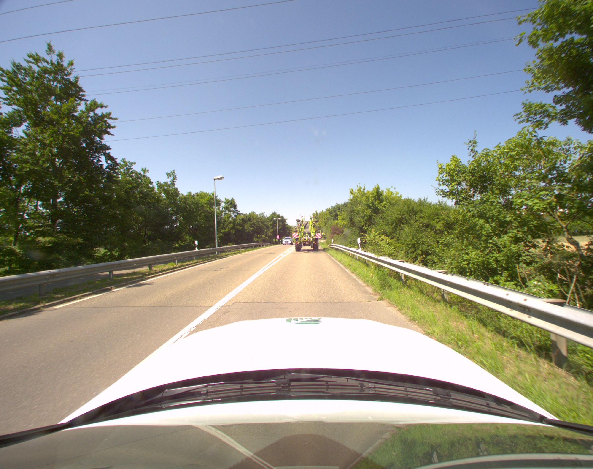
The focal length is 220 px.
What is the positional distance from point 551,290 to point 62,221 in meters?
21.0

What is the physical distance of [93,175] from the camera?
12.1m

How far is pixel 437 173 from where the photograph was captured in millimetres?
6397

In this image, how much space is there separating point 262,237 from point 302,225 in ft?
158

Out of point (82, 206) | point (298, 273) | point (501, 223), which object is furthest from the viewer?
point (82, 206)

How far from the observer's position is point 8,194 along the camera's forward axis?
30.1ft

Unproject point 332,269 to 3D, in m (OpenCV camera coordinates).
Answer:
(1.34, 1.53, 9.49)

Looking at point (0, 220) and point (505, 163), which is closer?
point (505, 163)

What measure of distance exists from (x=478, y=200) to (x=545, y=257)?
7.43ft

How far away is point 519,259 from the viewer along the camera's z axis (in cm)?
593

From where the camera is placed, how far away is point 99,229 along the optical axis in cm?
1310

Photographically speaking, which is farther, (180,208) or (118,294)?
(180,208)

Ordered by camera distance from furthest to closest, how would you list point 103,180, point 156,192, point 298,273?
point 156,192
point 103,180
point 298,273

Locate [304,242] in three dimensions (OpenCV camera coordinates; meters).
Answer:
(0.35, 0.86, 19.94)

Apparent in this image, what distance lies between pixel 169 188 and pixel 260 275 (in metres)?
15.3

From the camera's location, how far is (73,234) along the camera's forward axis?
465 inches

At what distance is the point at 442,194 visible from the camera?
6.74 meters

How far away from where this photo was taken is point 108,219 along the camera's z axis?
528 inches

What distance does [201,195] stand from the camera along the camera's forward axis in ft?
82.2

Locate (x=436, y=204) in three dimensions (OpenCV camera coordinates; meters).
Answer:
(5.42, -1.11, 8.85)

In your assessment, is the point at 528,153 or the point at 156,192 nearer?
the point at 528,153

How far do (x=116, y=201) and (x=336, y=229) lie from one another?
2957cm

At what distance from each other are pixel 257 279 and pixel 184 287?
2.19m
